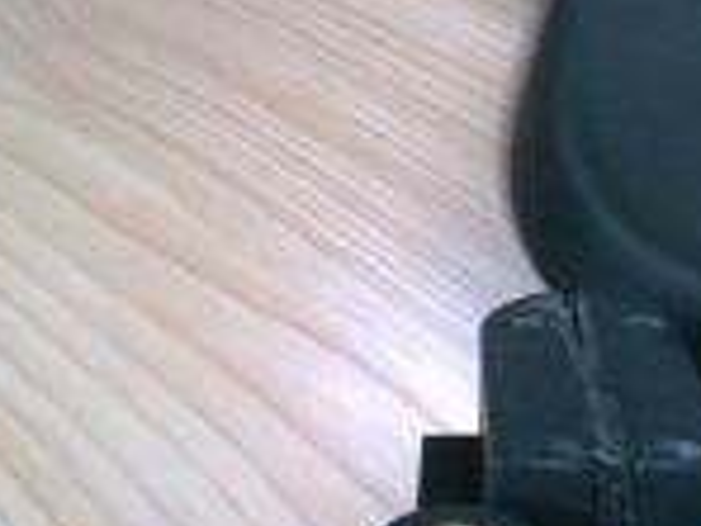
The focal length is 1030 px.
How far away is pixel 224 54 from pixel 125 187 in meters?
0.035

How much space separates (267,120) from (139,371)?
5.6 centimetres

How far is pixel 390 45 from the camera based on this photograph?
0.208m

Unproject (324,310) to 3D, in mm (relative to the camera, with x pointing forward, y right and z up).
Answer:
(181, -4, -8)

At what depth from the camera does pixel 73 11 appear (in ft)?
0.788

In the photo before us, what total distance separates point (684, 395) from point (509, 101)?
0.383 ft

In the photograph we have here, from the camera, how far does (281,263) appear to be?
189 millimetres

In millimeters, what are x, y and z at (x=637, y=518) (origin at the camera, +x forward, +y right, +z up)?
(75, 22, -20)

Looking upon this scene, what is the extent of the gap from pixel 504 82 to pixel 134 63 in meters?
0.080

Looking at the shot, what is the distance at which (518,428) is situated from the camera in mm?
81

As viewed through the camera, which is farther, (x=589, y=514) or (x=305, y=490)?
(x=305, y=490)

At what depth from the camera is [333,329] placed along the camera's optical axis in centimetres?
17.8

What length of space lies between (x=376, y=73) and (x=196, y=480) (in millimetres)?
86

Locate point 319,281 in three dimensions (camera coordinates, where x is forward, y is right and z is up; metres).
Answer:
(0.185, -0.005, -0.004)

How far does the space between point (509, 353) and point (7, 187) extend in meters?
0.151

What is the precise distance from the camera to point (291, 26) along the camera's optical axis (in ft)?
0.717

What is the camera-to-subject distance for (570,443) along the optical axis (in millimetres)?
78

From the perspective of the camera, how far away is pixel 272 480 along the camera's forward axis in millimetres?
168

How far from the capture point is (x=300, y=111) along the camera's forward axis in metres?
0.206
